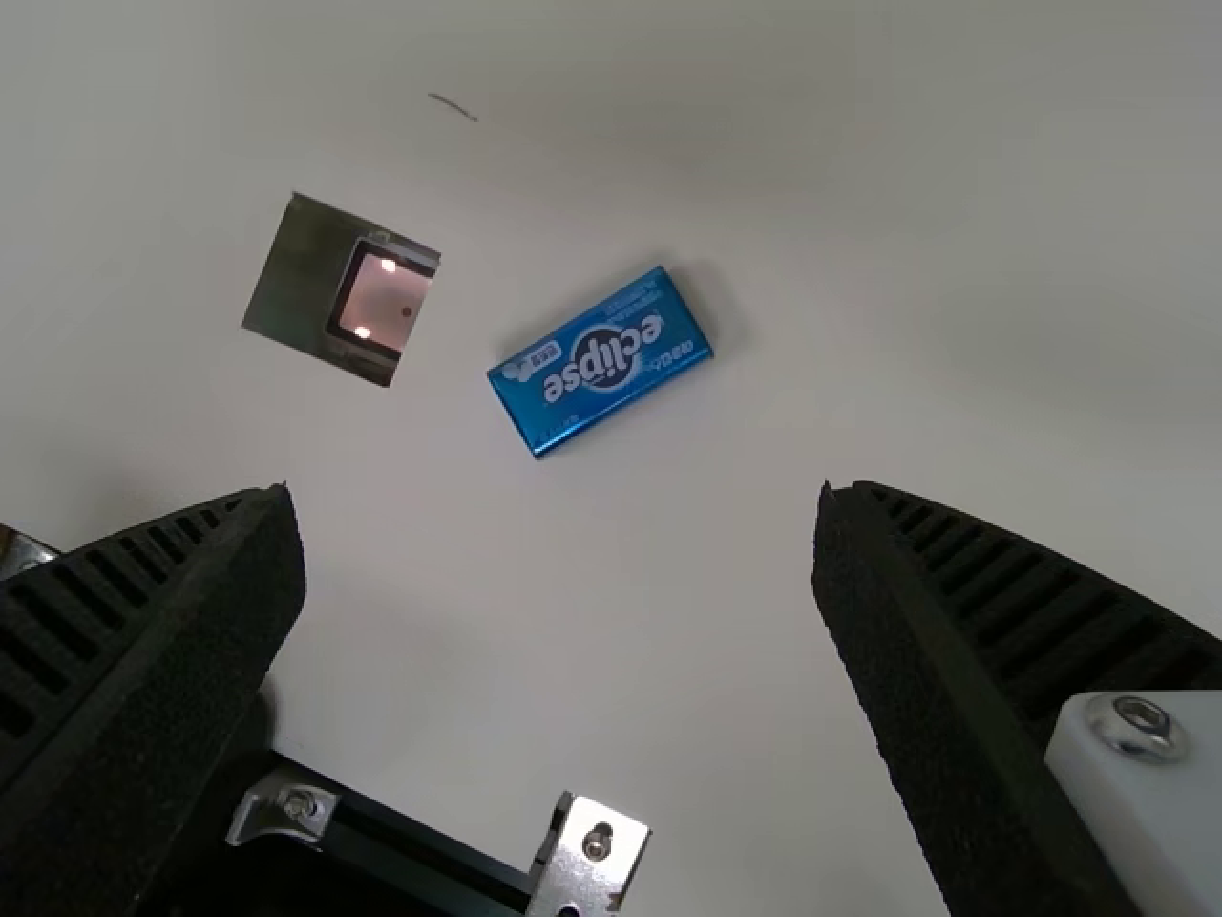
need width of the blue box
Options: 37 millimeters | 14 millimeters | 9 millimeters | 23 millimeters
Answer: 37 millimeters
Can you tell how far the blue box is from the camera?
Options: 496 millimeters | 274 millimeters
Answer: 274 millimeters
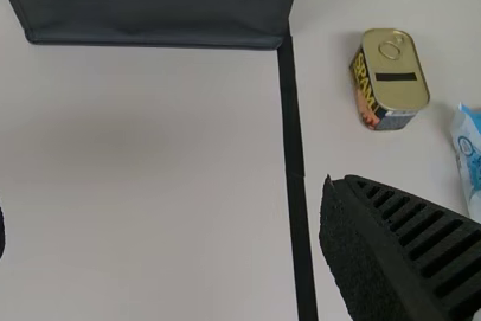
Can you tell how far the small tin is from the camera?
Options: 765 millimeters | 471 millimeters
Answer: 471 millimeters
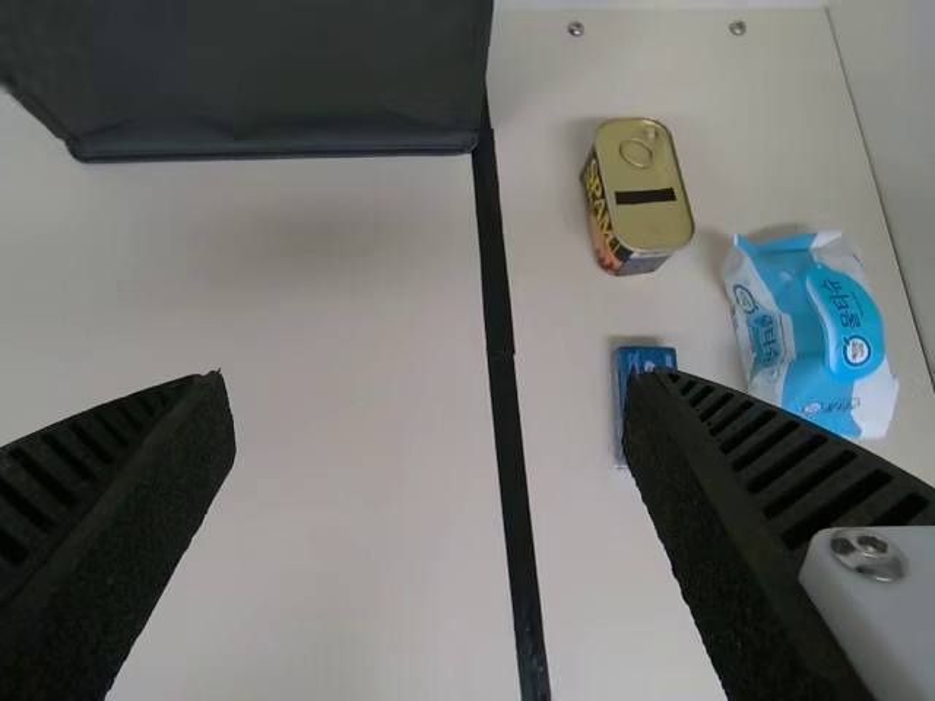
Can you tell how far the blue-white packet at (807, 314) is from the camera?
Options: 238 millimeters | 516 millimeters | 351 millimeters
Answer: 351 millimeters
